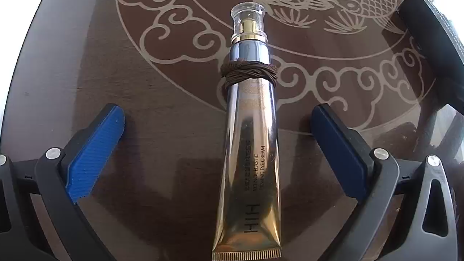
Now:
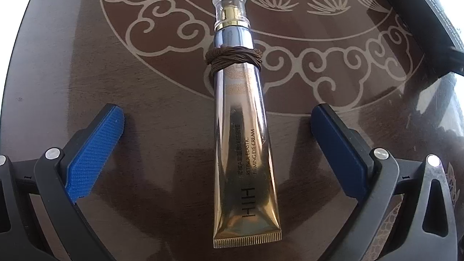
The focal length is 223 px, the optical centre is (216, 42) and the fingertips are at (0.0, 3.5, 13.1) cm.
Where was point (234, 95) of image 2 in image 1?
[246, 111]
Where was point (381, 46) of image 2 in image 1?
[394, 68]
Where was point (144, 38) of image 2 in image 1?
[159, 44]
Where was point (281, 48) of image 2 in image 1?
[296, 65]
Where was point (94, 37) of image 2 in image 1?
[107, 39]
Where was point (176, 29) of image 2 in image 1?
[191, 38]
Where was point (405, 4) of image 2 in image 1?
[420, 26]
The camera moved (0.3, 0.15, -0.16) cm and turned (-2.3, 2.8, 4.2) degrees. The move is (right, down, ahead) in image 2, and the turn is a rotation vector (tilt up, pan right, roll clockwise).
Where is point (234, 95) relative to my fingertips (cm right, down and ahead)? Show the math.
Match in image 1: (246, 111)
Lens distortion: small
With the camera's turn undone = (246, 111) rotated by (2.3, -2.8, -4.2) degrees = (239, 99)
Shift in x = 239 − 234 = 5 px, too small to triangulate
Estimated depth ≈ 9.9 cm
Right of the camera = (x − centre x) × depth ÷ focal length = (234 − 216) × 9.9 ÷ 223 = 0.8 cm
Down from the camera = (y − centre y) × depth ÷ focal length = (95 − 42) × 9.9 ÷ 223 = 2.4 cm
Offset = (right, down, depth) − fingertips = (0.8, 2.4, 9.9) − (0.0, 3.5, 13.1) = (0.8, -1.1, -3.2) cm
Between the fingers? no
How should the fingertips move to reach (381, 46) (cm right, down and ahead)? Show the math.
Match in image 1: (394, 68)
Lens distortion: too large to triangulate
Estimated depth ≈ 13.7 cm
Right of the camera ≈ 12.7 cm
Down from the camera ≈ 0.3 cm
Offset = (right, down, depth) − fingertips = (12.7, 0.3, 13.7) − (0.0, 3.5, 13.1) = (12.7, -3.2, 0.6) cm
Between the fingers? no
